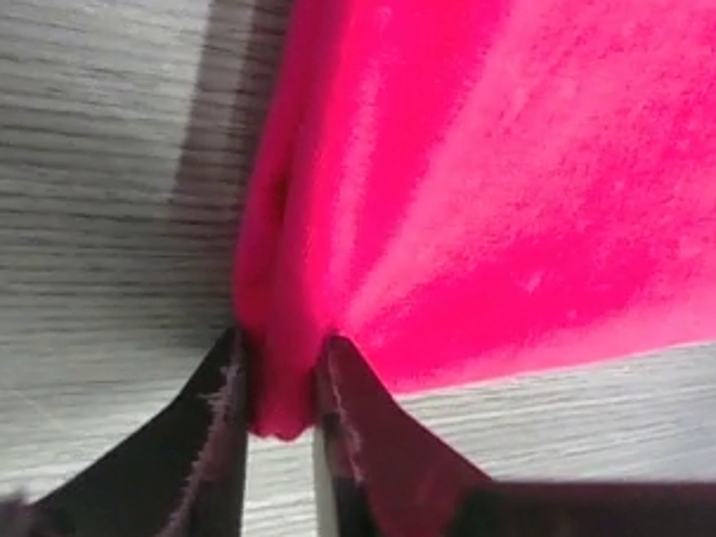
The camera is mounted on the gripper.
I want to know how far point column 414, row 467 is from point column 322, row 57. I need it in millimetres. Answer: 59
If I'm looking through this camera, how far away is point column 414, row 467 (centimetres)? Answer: 9.0
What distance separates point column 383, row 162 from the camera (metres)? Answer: 0.138
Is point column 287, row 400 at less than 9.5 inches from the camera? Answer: yes
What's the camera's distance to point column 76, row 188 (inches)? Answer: 4.7
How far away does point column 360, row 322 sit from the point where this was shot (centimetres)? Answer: 15.4
